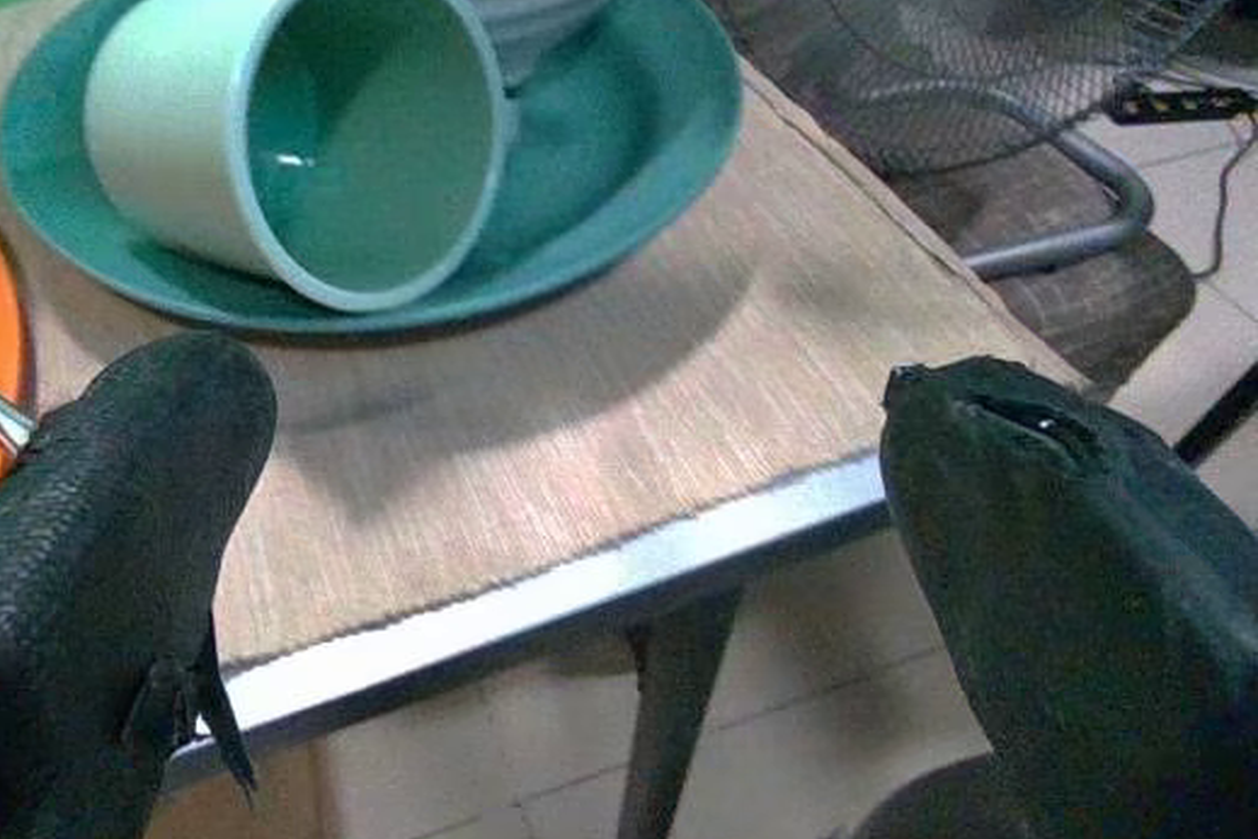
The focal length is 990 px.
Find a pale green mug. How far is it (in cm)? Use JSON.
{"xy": [301, 127], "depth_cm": 27.2}
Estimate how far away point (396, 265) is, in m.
0.243
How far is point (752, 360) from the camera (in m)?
0.257
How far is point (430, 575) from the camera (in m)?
0.214
